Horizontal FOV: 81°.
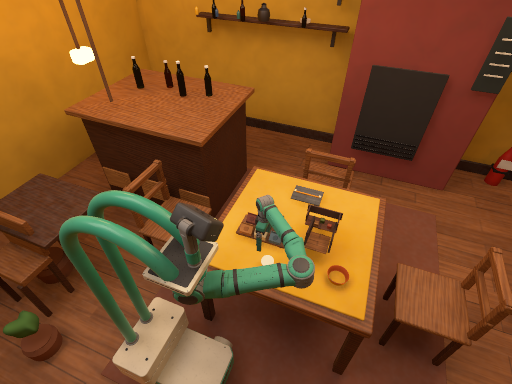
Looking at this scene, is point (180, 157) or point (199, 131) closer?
point (199, 131)

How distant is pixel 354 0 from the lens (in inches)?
122.07

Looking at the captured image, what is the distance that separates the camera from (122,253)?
278.5cm

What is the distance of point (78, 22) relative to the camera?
10.934ft

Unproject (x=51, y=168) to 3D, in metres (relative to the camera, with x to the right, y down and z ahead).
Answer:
(-2.383, -0.274, 3.474)

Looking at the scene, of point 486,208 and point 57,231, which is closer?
point 57,231

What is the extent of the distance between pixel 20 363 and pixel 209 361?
53.96 inches

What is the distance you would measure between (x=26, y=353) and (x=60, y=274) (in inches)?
21.46

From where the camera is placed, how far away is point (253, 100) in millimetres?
4280

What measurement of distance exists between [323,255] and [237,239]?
557 millimetres

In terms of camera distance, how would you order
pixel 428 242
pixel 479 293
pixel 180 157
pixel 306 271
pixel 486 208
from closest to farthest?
pixel 306 271 → pixel 479 293 → pixel 180 157 → pixel 428 242 → pixel 486 208

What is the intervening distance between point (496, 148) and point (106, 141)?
428.4 cm

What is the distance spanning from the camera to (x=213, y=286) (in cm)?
111.7

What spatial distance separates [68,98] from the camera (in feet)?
11.322

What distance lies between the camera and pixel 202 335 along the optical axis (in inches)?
79.65

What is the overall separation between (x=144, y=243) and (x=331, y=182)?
2.208m

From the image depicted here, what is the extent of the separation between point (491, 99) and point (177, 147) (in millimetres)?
2853

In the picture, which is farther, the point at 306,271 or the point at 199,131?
the point at 199,131

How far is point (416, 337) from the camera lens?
2225 millimetres

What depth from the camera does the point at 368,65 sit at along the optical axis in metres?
2.914

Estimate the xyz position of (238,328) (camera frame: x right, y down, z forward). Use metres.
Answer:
(-0.133, 1.038, 2.267)

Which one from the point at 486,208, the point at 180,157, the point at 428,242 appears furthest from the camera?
the point at 486,208

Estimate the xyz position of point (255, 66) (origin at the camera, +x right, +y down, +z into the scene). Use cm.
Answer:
(-0.7, -166.3, 395.0)
